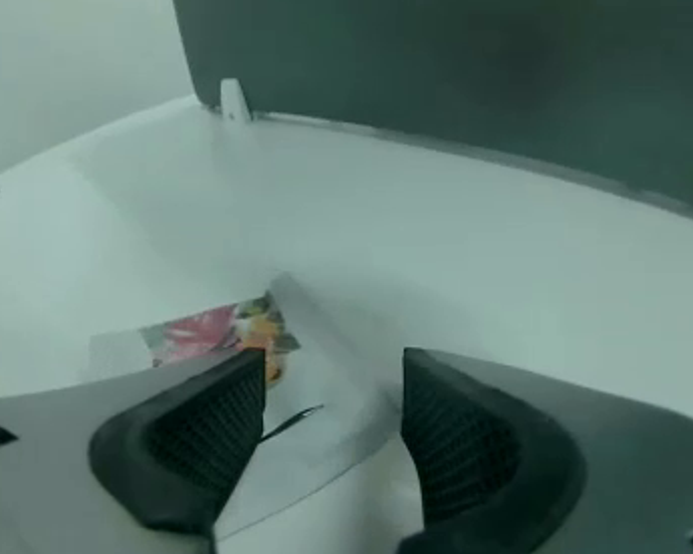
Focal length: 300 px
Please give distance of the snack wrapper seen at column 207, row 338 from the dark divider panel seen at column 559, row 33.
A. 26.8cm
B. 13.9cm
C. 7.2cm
A

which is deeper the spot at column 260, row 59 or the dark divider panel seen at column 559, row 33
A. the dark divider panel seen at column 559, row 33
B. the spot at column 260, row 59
B

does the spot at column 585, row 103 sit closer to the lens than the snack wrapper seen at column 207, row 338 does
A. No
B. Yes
A

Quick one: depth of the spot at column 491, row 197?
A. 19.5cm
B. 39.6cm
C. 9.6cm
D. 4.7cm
A

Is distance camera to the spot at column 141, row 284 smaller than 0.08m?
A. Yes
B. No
B

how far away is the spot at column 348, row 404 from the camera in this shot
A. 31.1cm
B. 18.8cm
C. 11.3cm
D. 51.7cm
C

